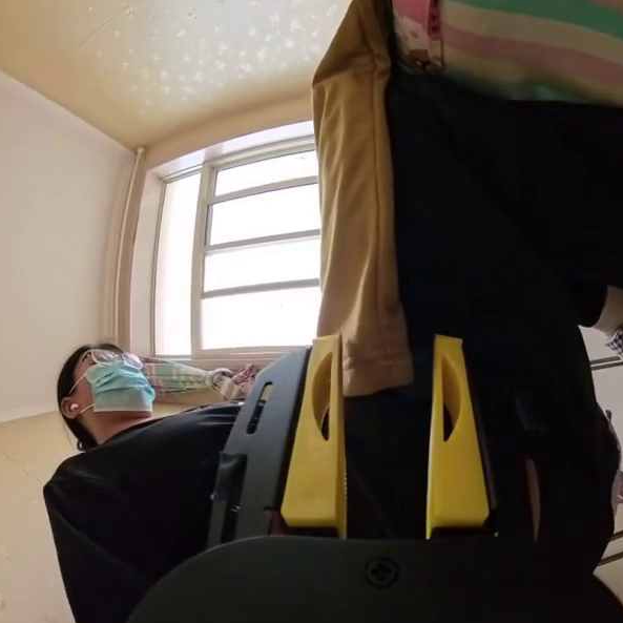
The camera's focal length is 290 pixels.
**Question:** For this image, determine the depth of the spot at pixel (258,118). Round it.
**Answer:** around 2.1 meters

**Question:** What's the range from the camera to the spot at pixel (181,320)? Round it.
**Answer:** around 2.4 meters

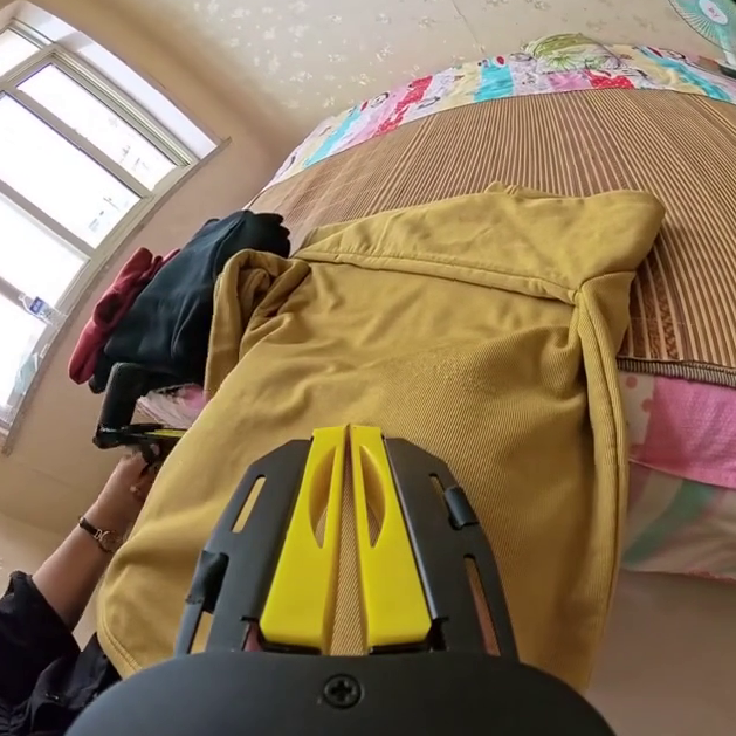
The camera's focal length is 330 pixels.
**Question:** For this image, determine the depth of the spot at pixel (195,530). Round it.
**Answer:** around 0.2 meters

**Question:** What's the range from the camera to the spot at pixel (427,194)? Round it.
**Answer:** around 0.5 meters

